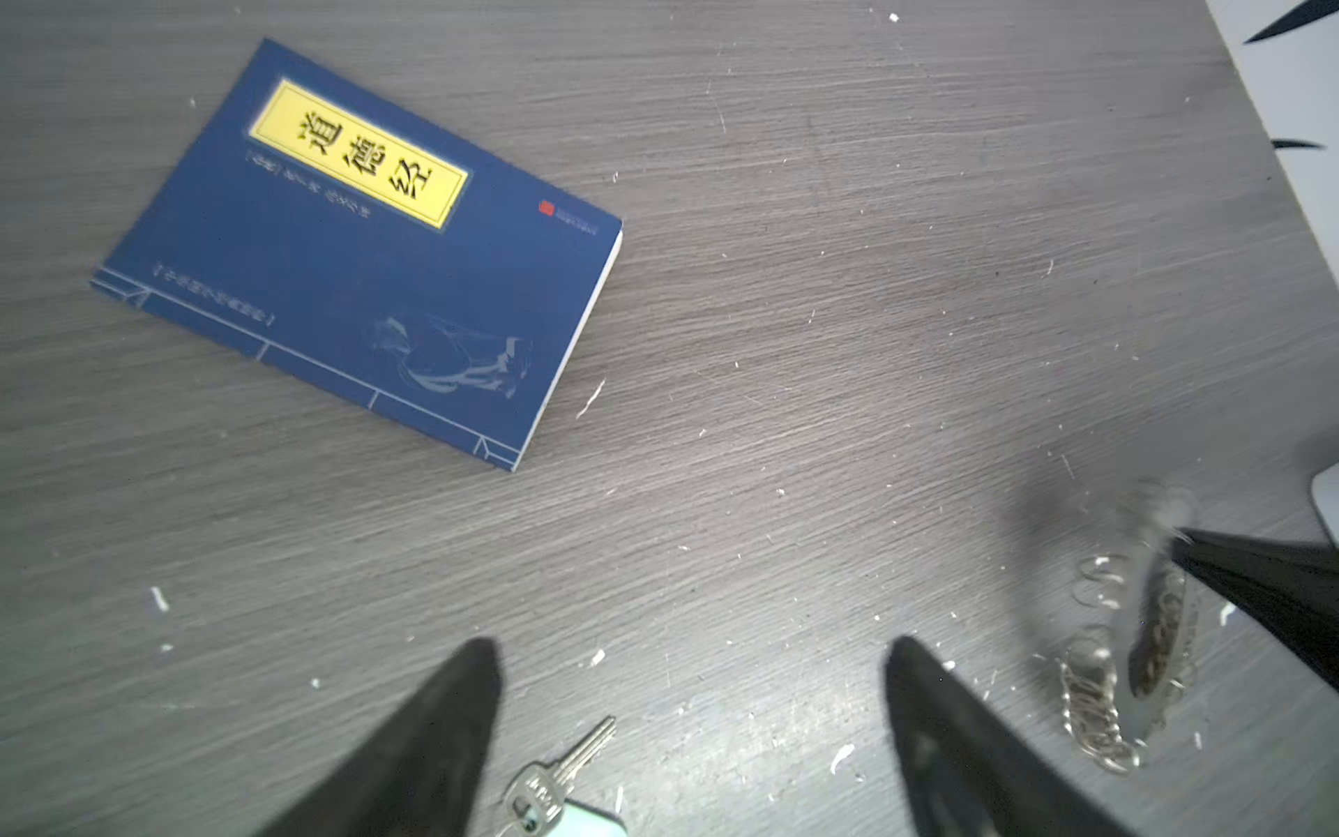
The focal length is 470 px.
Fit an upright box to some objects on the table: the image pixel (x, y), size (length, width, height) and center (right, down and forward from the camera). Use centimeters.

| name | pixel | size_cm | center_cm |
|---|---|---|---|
| blue book | [317, 229] | [18.6, 12.8, 2.1] | [-13.3, -7.2, 22.7] |

